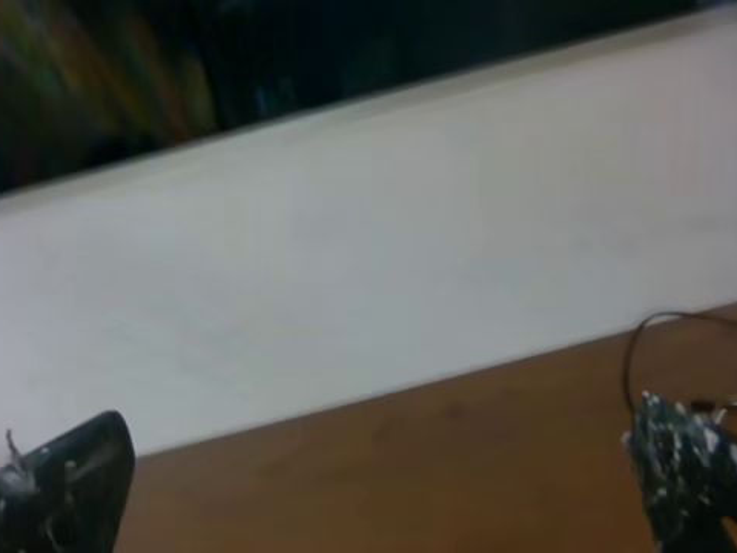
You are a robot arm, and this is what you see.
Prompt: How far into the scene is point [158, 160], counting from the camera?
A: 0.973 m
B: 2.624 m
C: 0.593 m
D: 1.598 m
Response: C: 0.593 m

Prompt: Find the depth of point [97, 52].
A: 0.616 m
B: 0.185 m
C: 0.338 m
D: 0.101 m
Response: A: 0.616 m

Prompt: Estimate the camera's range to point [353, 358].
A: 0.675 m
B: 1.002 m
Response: A: 0.675 m

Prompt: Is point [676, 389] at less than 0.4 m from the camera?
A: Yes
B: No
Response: B: No

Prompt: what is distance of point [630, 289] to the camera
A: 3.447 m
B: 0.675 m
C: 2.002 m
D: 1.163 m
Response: B: 0.675 m

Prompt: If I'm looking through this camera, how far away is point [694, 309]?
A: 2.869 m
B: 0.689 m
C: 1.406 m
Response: B: 0.689 m

